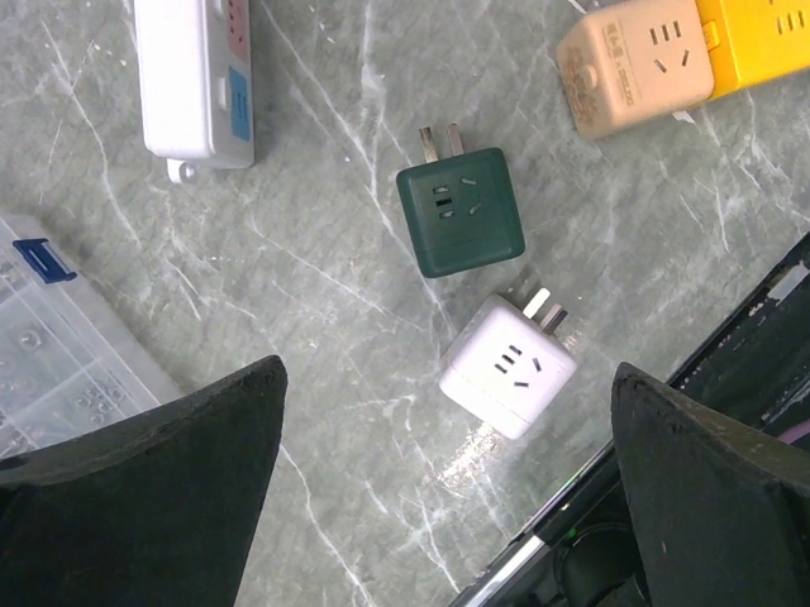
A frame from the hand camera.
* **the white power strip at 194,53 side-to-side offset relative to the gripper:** left: 118 millimeters
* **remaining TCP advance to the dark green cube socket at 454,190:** 138 millimeters
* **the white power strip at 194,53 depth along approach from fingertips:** 157 millimeters
